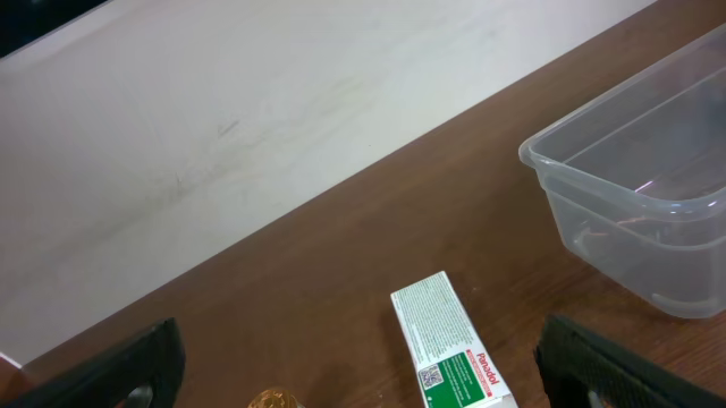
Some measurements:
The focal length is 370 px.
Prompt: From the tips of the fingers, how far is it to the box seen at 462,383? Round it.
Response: 16 centimeters

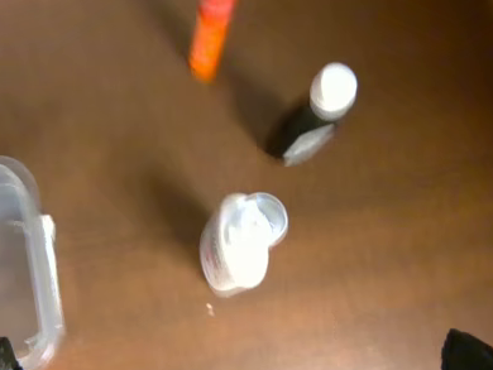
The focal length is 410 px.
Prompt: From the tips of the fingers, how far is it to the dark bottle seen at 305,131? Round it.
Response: 28 centimeters

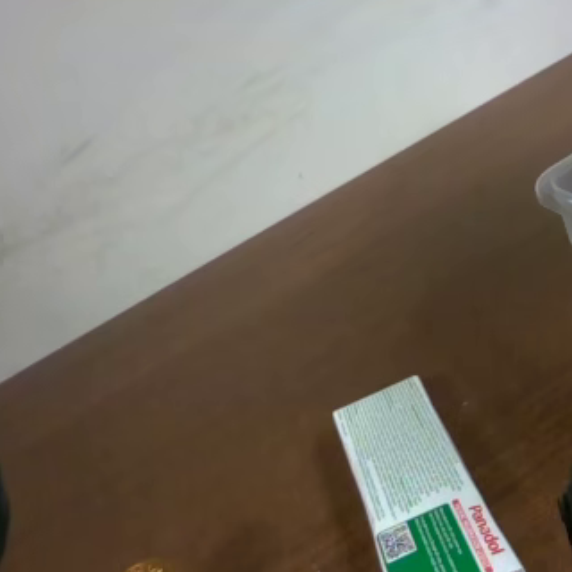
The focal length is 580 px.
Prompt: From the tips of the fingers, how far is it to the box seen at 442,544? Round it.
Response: 17 centimeters

